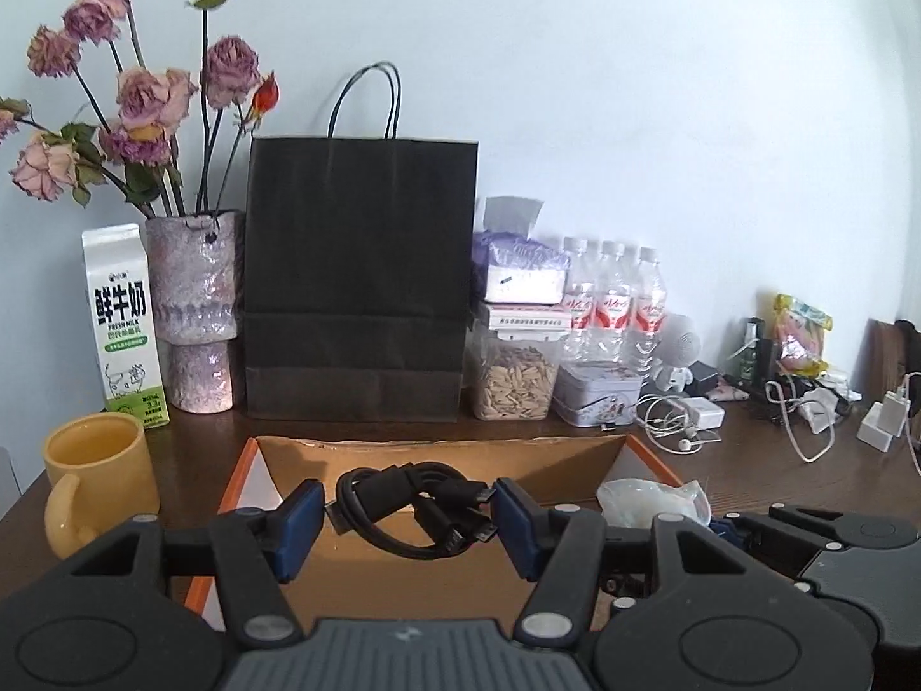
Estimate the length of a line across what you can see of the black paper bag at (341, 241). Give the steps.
True size ~ 24.7 cm
Edges: (245, 236), (469, 248)
Apparent size = sqrt((469 - 245)**2 + (248 - 236)**2) = 224 px
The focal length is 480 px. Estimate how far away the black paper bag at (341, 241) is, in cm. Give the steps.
Depth = focal length * true size / apparent size = 480 * 24.7 / 224 = 52.9 cm
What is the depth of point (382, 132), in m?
0.55
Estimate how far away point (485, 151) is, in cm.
57.5
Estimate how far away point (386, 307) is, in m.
0.53
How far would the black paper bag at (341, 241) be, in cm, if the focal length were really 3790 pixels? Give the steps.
Depth = focal length * true size / apparent size = 3790 * 24.7 / 224 = 417.9 cm
